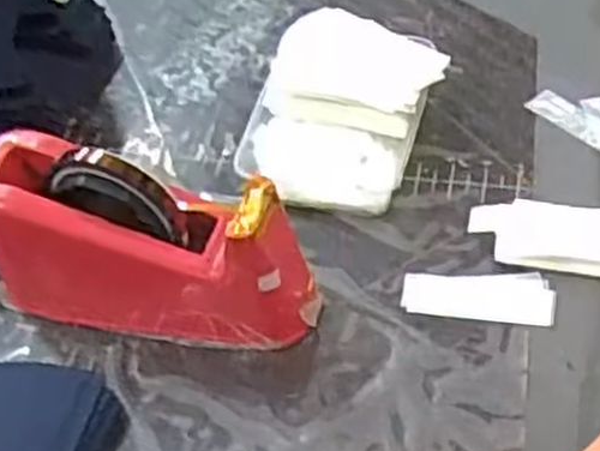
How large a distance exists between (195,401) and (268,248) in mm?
115

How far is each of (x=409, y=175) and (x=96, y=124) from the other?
24.5 cm

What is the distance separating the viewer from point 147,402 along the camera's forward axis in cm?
60.0

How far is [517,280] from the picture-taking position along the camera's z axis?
0.626 metres

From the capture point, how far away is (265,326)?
1.944 ft

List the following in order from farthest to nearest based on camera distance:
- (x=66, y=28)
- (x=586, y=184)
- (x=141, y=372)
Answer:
(x=66, y=28), (x=586, y=184), (x=141, y=372)

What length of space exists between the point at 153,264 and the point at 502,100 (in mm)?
325

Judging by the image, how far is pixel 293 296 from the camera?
22.84 inches

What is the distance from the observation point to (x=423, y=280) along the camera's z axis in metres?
0.633

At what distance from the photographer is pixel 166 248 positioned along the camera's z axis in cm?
58.1

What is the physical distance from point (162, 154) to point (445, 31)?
0.850 ft

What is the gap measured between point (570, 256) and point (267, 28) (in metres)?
0.350

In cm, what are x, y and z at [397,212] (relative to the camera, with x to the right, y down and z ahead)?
(7.1, -0.9, 67.7)

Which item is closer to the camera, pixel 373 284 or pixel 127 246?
pixel 127 246

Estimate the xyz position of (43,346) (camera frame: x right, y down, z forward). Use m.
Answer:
(-0.168, 0.081, 0.638)

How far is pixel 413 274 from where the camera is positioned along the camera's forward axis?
63.5cm

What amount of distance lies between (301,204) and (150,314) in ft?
0.455

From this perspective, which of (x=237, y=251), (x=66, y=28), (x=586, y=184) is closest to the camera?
(x=237, y=251)

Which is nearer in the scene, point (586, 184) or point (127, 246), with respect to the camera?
point (127, 246)

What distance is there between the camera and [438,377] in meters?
0.583

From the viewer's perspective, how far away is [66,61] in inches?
29.59

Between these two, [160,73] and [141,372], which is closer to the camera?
[141,372]

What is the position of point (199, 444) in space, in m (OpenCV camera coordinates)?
(-0.062, 0.136, 0.576)
